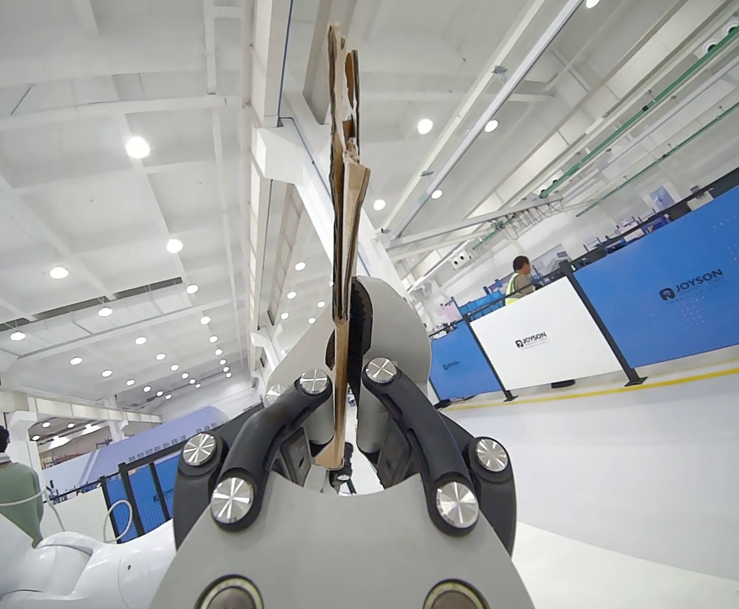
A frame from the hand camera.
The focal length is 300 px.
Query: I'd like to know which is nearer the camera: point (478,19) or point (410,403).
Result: Point (410,403), by the look of it.
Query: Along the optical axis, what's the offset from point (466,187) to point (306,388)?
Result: About -5.50 m.
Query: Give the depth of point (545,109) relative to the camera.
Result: Close to 4.72 m.
